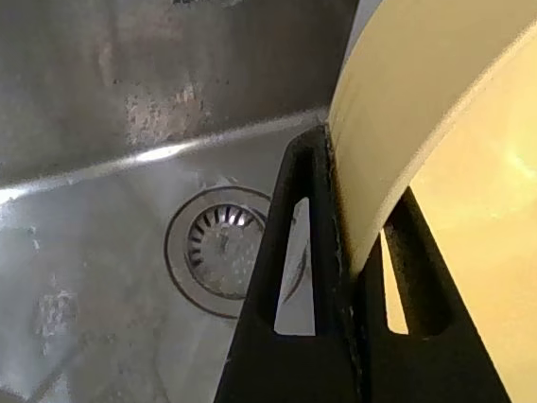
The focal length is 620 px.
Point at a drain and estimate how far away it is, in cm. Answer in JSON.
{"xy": [217, 224], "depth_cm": 52.2}
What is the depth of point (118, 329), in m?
0.462
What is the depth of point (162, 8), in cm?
41.6
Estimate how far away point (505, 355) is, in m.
0.161
